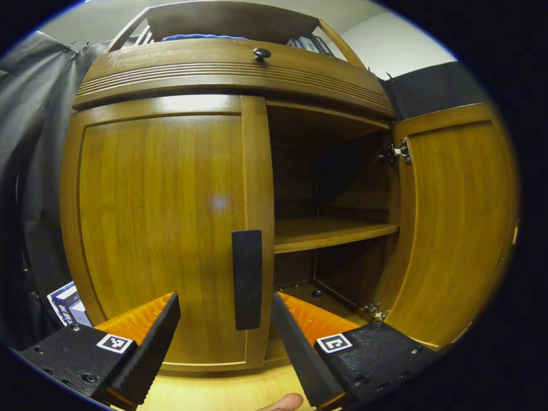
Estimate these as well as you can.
Operator: Tell me the distance between the camera and the spot at pixel (x=201, y=348). (in millimetres) Roughly is fine. Just the number.
Robot: 197
Operator: Find the depth of the spot at pixel (x=231, y=287). (in millimetres) Roughly is fine. Just the number.
Robot: 205
Operator: In terms of distance to the camera, which is greater: the spot at pixel (x=342, y=206) or the spot at pixel (x=223, y=113)?
Robot: spot at pixel (x=342, y=206)
Operator: Work out whether the spot at pixel (x=201, y=232) or the spot at pixel (x=58, y=227) is the more distant one.
Robot: spot at pixel (x=58, y=227)
Operator: camera to the spot at pixel (x=99, y=228) distance pls
(in millimetres) Roughly is fine. Just the number.
Robot: 152
Operator: What is the true 3D distance from the spot at pixel (x=201, y=348) to the spot at pixel (x=342, y=206)? (in millimetres) Roughly is fine. Just the number.
Robot: 468
Operator: What distance is there between the spot at pixel (x=99, y=228) and the spot at pixel (x=223, y=113)? (in millimetres) Roughly is fine. Just the number.
Robot: 209
Operator: Based on this photo, what's the distance between the spot at pixel (x=231, y=287) and the spot at pixel (x=58, y=227)? (in millimetres) Roughly is fine. Just the number.
Robot: 615
